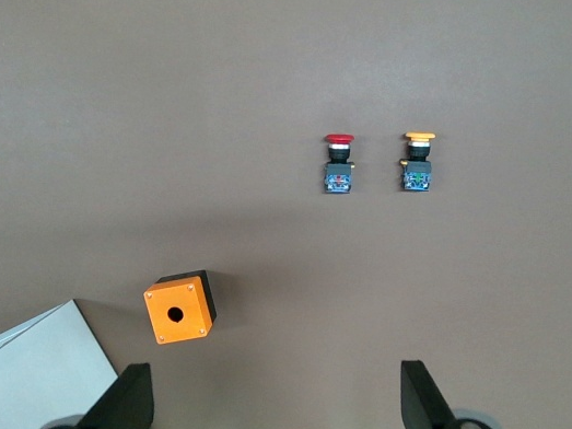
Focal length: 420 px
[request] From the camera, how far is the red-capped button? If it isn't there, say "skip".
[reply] The distance between the lens and the red-capped button is 56.9 cm.
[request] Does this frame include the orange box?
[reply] Yes
